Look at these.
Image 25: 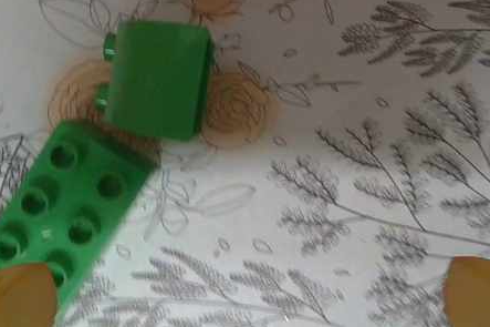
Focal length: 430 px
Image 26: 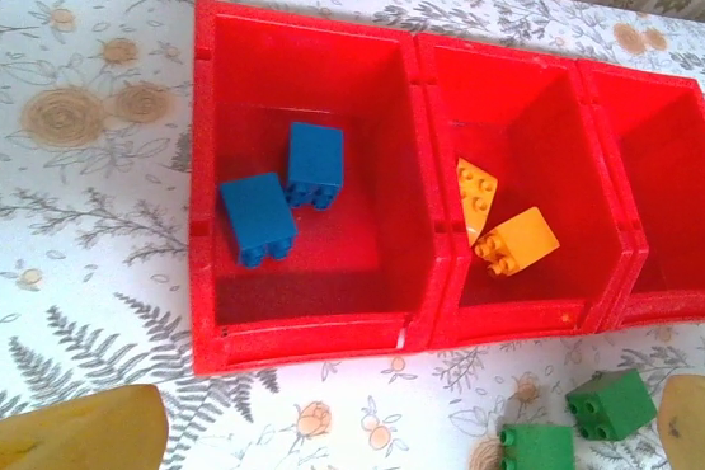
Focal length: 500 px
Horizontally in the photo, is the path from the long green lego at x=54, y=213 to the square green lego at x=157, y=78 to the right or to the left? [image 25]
right
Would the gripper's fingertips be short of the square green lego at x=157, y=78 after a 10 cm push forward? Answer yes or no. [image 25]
no
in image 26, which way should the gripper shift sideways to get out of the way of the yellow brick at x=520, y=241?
left
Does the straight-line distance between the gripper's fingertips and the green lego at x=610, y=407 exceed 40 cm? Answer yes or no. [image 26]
no
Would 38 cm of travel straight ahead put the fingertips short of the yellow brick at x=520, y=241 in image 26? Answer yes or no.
no
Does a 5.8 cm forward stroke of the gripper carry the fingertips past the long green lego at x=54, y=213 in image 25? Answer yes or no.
yes
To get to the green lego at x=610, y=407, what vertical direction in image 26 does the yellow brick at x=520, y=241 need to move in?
down
